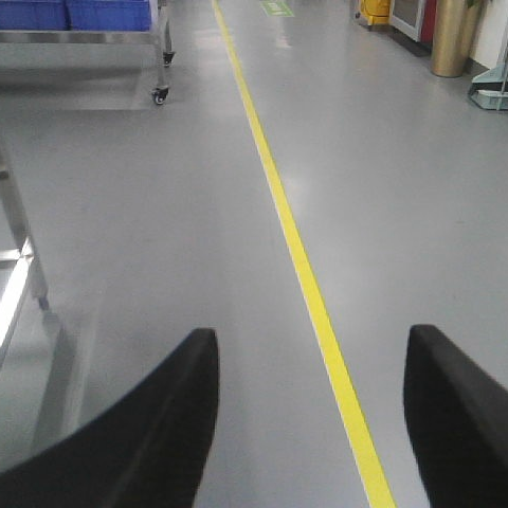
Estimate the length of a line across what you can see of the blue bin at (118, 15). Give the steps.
Real size ≈ 40.3 cm
Endpoints: (70, 15), (149, 15)
Size in pixels = 149 - 70 = 79 px
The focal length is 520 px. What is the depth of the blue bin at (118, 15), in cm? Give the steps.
Distance from the camera = focal length × real size / size in pixels = 520 × 40.3 / 79 = 265.3 cm
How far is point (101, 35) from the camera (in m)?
2.795
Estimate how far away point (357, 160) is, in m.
2.544
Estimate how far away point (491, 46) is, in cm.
353.5
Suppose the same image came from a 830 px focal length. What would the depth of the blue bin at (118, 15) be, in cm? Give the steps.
Distance from the camera = focal length × real size / size in pixels = 830 × 40.3 / 79 = 423.4 cm
